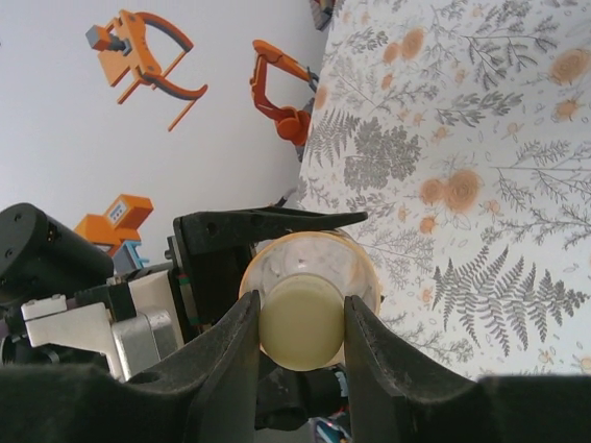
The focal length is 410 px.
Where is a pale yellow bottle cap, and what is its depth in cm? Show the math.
Pixel: (300, 327)
Edge pixels: (301, 274), (301, 370)
Apparent size = 370 − 274 = 96 px
Actual size ≈ 3.4 cm
Distance = focal length × actual size ÷ apparent size = 410 × 3.4 ÷ 96 = 14.5 cm
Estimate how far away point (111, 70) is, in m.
0.621
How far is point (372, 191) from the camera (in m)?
0.566
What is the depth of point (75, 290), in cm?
24.2
